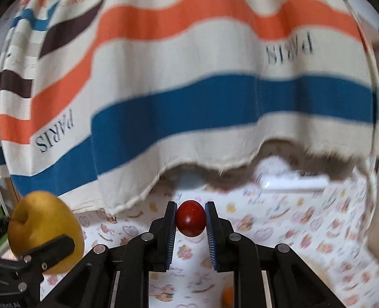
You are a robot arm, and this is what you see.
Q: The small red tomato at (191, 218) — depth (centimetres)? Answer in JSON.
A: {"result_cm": 10.2}
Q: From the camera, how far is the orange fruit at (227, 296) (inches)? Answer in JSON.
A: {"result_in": 5.9}
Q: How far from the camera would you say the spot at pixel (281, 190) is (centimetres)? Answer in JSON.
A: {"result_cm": 23.4}
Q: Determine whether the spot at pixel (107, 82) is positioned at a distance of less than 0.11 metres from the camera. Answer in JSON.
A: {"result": false}
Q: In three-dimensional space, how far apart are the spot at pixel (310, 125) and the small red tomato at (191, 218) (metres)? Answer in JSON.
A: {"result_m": 0.214}
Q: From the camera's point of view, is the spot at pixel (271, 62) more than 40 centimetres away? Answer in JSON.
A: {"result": false}
